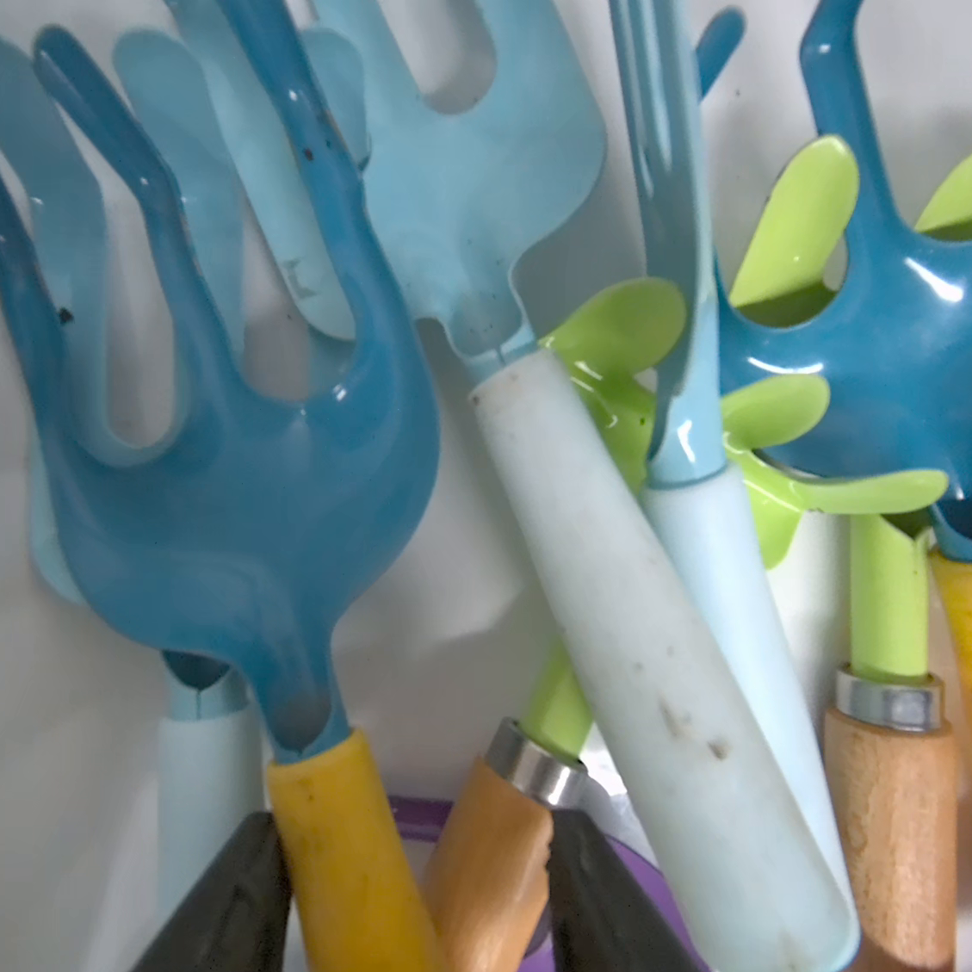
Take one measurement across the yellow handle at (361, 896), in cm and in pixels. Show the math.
True size ≈ 1.7 cm
Edges: (300, 916), (415, 880)
Size in the image = sqrt((415 - 300)^2 + (916 - 880)^2) = 121 px
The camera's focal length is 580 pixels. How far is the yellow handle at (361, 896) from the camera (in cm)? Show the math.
Depth = focal length * true size / size in the image = 580 * 1.7 / 121 = 8.1 cm
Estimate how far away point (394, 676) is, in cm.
12.8
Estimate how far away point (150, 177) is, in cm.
10.0
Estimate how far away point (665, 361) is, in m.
0.10
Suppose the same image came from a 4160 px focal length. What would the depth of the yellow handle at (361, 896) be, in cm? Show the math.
Depth = focal length * true size / size in the image = 4160 * 1.7 / 121 = 58.4 cm
